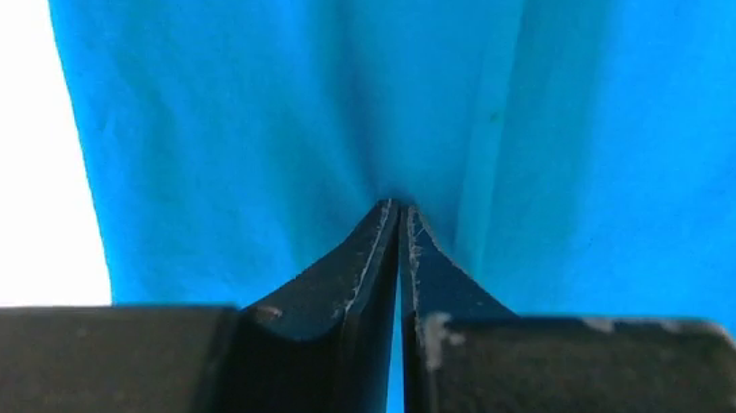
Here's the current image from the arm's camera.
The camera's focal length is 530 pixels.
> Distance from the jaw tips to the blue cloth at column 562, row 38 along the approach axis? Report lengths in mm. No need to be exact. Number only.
30
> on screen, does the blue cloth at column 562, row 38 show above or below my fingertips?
above
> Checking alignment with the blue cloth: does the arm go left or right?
right
